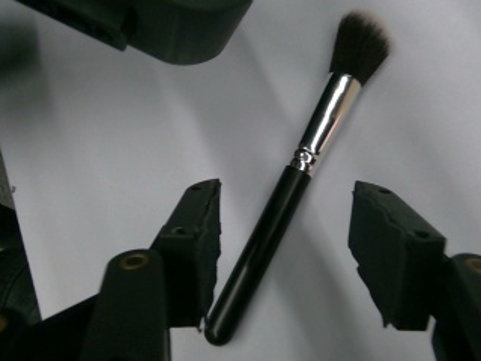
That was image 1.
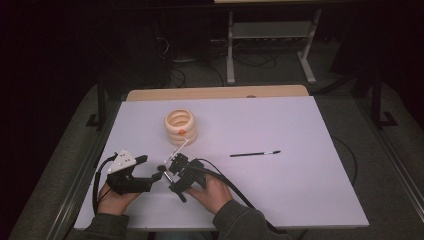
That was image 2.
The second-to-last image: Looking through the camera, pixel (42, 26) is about 19.5 cm away.
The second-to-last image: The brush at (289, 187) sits 13.7 cm from the camera.
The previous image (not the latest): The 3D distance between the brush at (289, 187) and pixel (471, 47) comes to 10.5 cm.
